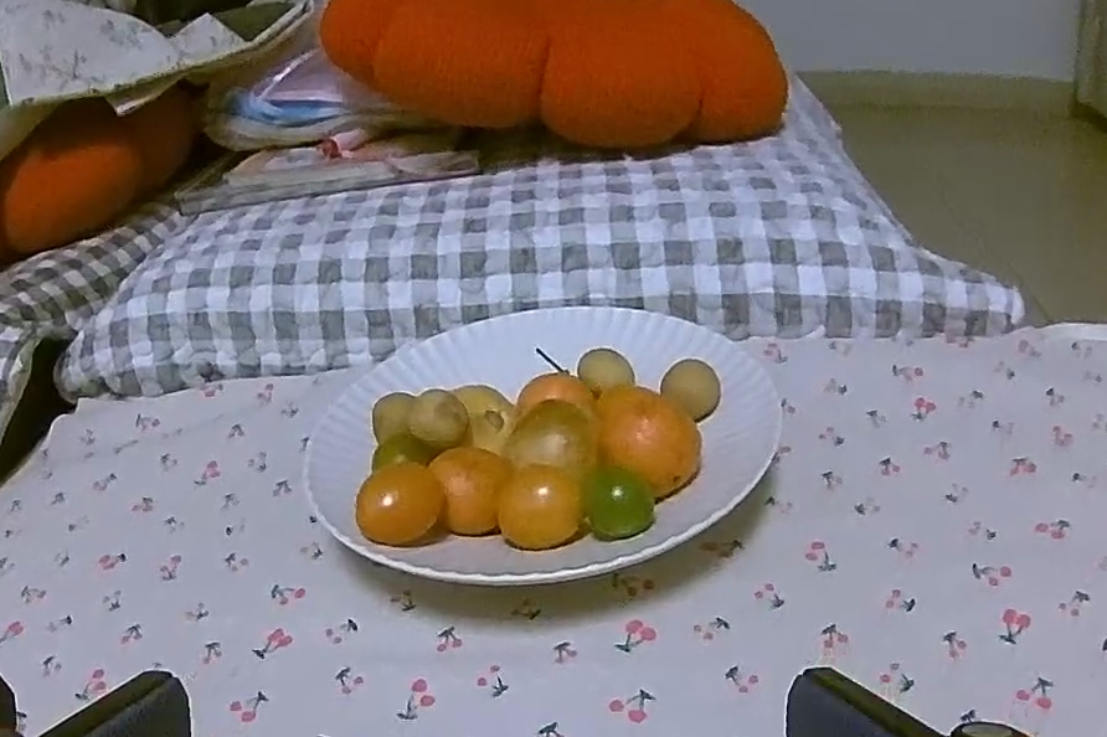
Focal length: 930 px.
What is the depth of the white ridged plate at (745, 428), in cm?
40.2
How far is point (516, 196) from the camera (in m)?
0.579
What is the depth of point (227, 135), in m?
0.759
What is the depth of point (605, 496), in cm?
34.6
